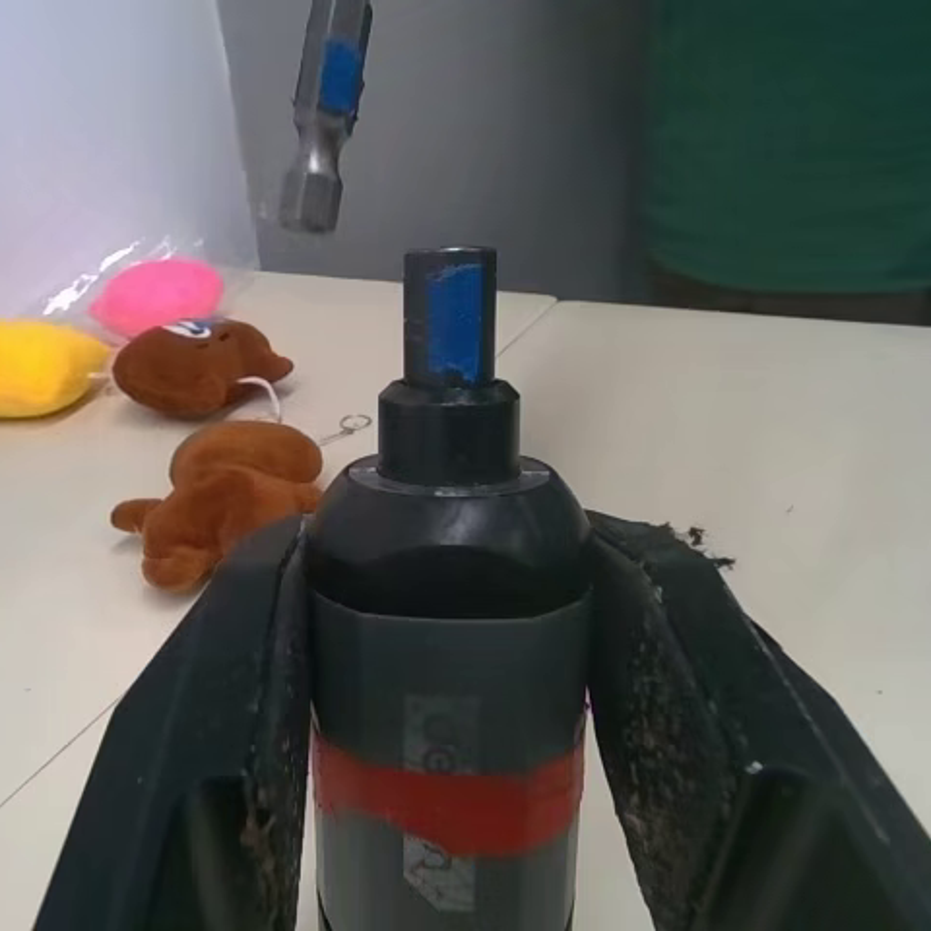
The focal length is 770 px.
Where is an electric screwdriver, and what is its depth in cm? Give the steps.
Pixel: (449, 658)
Opposite edges: (309, 589), (588, 589)
Apparent size = 588 - 309 = 279 px
True size: about 3.1 cm
Distance = focal length * true size / apparent size = 770 * 3.1 / 279 = 8.6 cm
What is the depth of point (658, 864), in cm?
7.1
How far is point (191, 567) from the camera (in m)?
0.308
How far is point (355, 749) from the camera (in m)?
0.087
